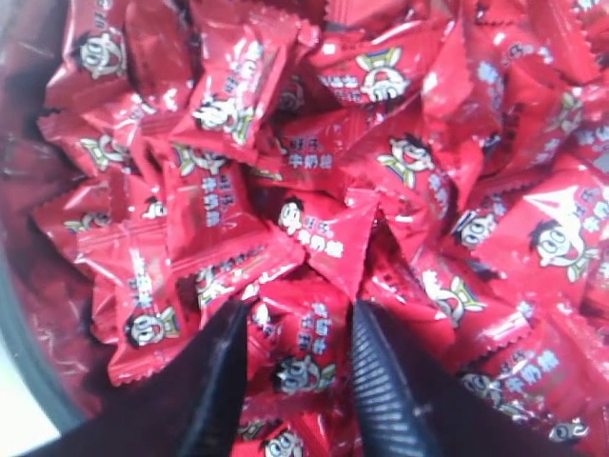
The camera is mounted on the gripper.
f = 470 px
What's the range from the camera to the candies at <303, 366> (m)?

roughly 0.121 metres

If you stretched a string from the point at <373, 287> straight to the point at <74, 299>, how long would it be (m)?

roughly 0.091 metres

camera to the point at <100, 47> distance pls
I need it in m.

roughly 0.132 metres

